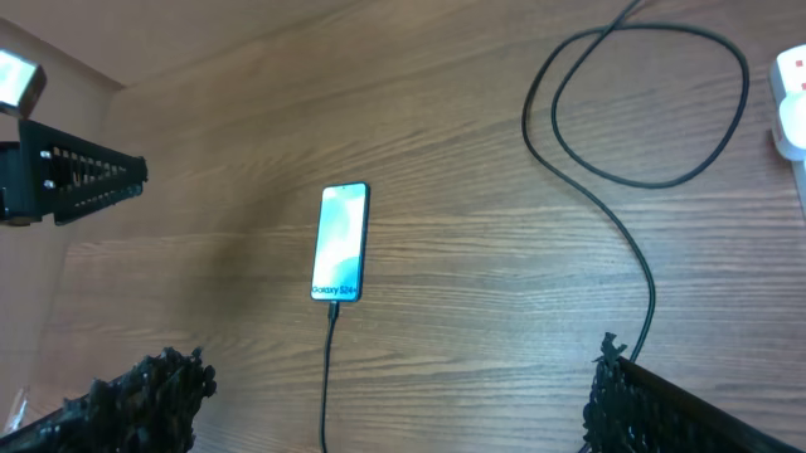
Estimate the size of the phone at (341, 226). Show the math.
Real size ≈ 15.8 cm
Edge pixels: (335, 300), (346, 184)
Size in pixels = √((346 - 335)² + (300 - 184)²) = 117 px
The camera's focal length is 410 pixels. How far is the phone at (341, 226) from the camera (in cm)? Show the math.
Distance from the camera = focal length · real size / size in pixels = 410 · 15.8 / 117 = 55.4 cm
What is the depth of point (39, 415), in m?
0.771
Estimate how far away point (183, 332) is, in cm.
64.9
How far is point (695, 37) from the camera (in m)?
0.416
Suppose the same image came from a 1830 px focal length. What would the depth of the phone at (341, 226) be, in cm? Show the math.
Distance from the camera = focal length · real size / size in pixels = 1830 · 15.8 / 117 = 247.1 cm
